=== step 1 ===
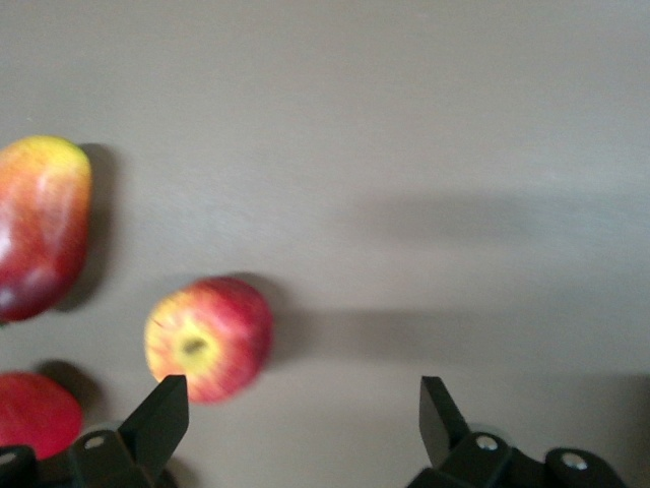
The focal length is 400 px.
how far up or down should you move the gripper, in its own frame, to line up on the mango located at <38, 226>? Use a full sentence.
The up/down offset of the mango located at <38, 226> from the tool axis, in the gripper's own frame, is 6.9 centimeters up.
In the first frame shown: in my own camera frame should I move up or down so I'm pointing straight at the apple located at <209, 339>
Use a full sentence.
In the wrist camera frame, the gripper points at the apple located at <209, 339> by going up.
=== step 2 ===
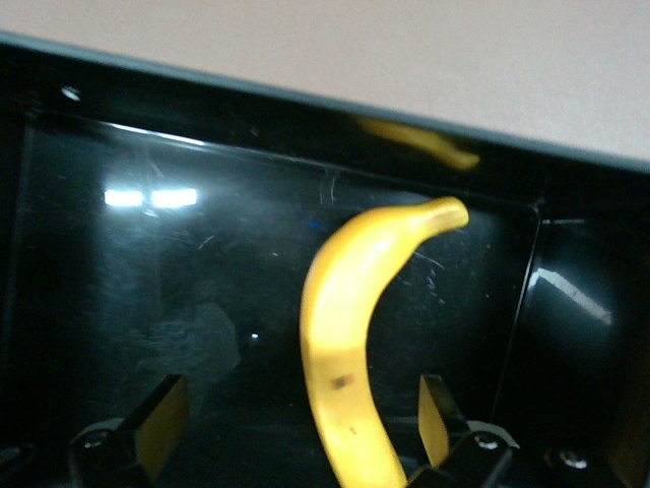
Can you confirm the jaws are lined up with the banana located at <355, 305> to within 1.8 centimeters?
no
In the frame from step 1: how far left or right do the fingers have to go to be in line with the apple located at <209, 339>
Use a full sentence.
Seen from the wrist camera, the apple located at <209, 339> is offset from the fingertips by 5.3 centimeters to the left.
